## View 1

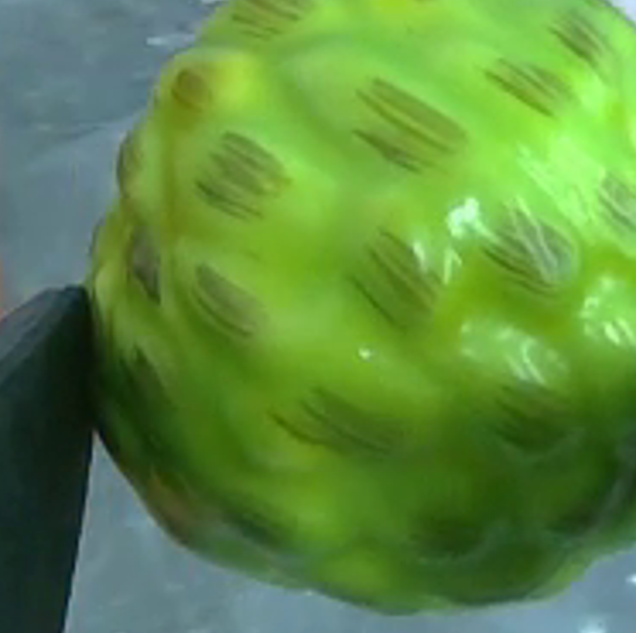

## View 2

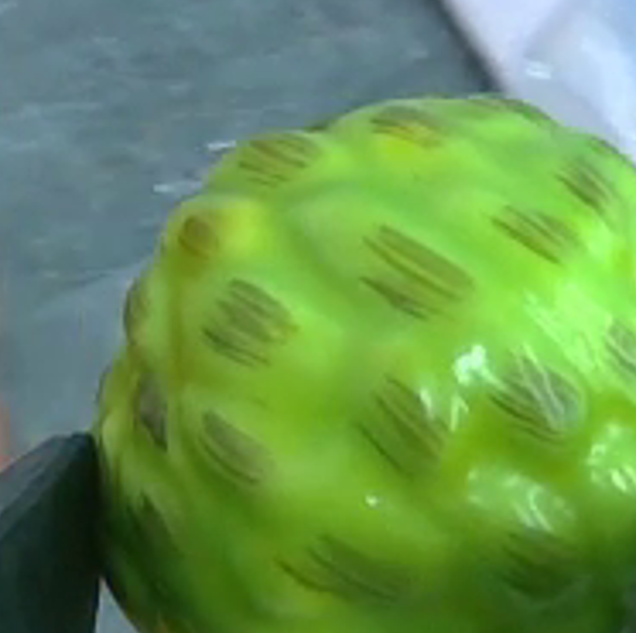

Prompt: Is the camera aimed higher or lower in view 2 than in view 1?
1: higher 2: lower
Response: 1

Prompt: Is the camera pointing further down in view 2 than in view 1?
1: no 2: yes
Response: 1

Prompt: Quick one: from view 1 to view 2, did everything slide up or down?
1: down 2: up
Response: 1

